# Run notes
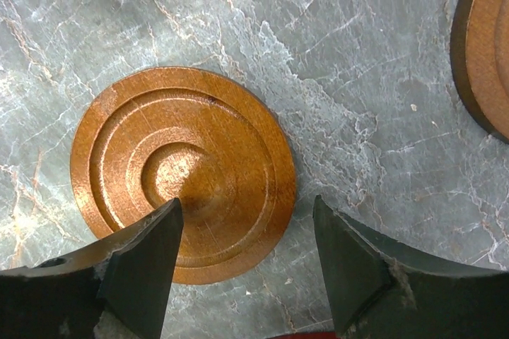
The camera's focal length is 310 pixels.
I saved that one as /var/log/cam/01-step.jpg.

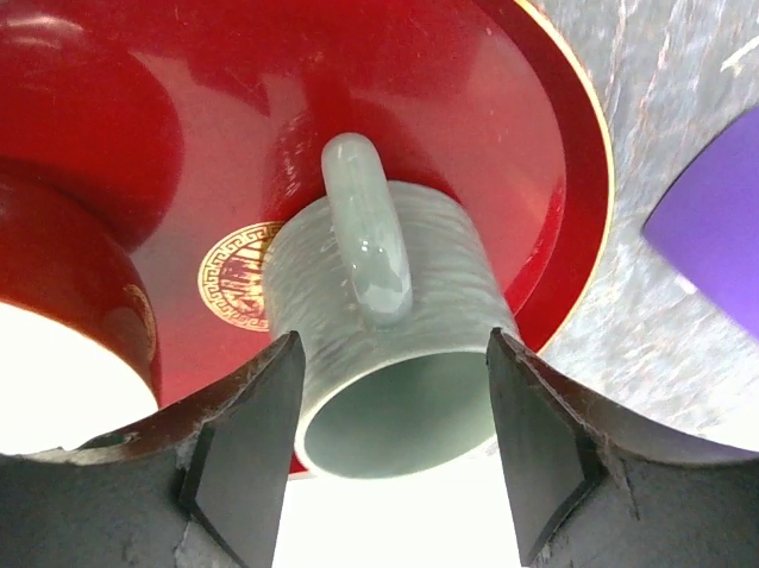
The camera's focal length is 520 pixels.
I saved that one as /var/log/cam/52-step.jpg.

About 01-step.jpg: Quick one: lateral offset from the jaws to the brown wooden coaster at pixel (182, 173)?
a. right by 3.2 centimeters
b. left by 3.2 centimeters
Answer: b.
